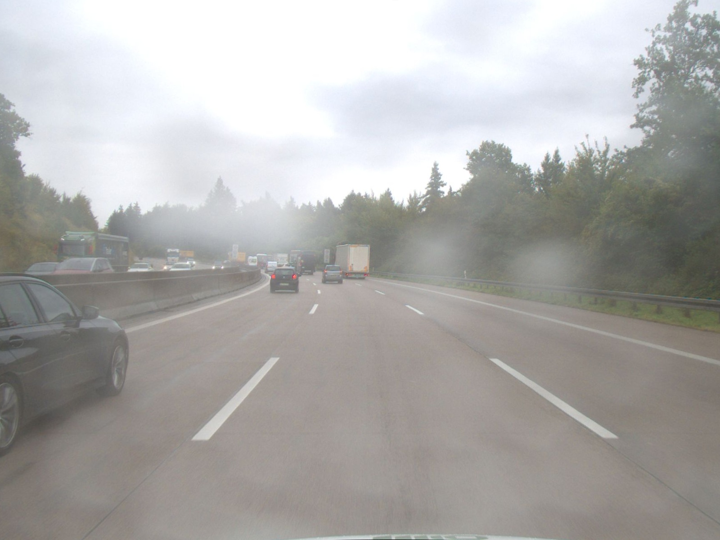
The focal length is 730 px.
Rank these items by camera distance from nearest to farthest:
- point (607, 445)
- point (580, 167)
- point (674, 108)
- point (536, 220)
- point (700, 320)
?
point (607, 445), point (700, 320), point (674, 108), point (580, 167), point (536, 220)

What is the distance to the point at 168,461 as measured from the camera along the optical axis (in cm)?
585

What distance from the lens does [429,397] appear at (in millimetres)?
8717

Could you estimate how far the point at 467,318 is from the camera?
2237cm

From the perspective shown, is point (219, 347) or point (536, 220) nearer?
point (219, 347)

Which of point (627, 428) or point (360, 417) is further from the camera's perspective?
point (360, 417)

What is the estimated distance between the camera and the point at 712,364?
11.4 meters

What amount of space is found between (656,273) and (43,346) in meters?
31.2

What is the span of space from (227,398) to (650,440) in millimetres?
4692

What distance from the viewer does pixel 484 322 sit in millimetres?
20412

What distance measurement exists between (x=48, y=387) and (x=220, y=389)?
8.68 feet

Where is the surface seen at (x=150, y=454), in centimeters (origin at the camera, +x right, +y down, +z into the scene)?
(-172, 145, 608)

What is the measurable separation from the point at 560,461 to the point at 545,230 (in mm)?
57747

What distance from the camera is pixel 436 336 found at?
53.8 ft

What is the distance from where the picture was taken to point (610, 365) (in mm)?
11463

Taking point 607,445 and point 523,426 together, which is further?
point 523,426

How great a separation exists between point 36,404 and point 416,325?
44.1 feet

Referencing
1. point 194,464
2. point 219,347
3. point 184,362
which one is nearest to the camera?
point 194,464

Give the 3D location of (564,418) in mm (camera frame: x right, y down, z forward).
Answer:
(2112, 1458, 7403)

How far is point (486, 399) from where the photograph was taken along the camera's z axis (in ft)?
28.4

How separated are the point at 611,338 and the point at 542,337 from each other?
152 centimetres

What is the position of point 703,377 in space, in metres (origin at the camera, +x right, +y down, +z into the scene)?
(4.96, 1.48, 10.30)

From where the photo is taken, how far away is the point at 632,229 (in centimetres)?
3486
